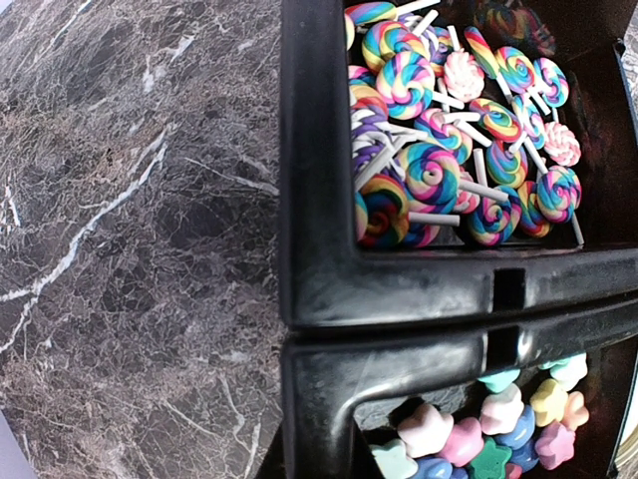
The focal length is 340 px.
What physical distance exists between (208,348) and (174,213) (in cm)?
7.5

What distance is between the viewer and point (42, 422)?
0.630 ft

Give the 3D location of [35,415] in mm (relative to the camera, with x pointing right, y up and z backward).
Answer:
(-228, -145, -193)

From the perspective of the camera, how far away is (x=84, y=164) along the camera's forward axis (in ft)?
0.599

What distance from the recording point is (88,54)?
0.184 metres

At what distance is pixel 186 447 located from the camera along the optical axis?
0.174 m

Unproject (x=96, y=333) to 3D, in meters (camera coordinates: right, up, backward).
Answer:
(-0.135, -0.058, -0.181)

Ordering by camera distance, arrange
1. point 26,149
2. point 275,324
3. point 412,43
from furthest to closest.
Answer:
point 26,149, point 275,324, point 412,43

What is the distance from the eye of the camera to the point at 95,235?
18.1 cm

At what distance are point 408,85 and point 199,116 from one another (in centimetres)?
11.4

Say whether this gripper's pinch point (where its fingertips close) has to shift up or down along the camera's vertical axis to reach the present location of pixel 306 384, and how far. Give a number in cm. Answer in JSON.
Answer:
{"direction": "up", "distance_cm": 3.1}

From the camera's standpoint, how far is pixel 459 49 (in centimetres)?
12.1

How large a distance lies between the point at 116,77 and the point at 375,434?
248 millimetres

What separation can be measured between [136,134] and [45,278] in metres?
0.121

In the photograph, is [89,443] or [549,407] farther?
[89,443]

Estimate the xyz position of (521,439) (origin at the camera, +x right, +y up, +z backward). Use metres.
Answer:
(0.099, -0.093, -0.120)

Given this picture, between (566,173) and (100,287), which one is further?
(100,287)

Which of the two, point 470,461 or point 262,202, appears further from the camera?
point 262,202

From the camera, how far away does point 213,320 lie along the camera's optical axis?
171mm

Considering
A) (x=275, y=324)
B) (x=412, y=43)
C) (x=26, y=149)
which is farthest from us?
(x=26, y=149)

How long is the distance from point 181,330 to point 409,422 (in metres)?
0.124

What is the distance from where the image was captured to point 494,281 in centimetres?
5.2

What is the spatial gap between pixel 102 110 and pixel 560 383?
303 mm

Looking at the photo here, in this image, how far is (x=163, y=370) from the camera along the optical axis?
17.5 centimetres

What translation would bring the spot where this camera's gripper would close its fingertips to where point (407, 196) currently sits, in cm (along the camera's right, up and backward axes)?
(3.0, 6.9, -2.0)

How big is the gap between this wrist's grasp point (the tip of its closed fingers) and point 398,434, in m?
0.055

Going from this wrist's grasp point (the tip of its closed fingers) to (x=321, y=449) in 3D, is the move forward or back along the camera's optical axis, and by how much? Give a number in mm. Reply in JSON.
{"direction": "back", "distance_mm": 37}
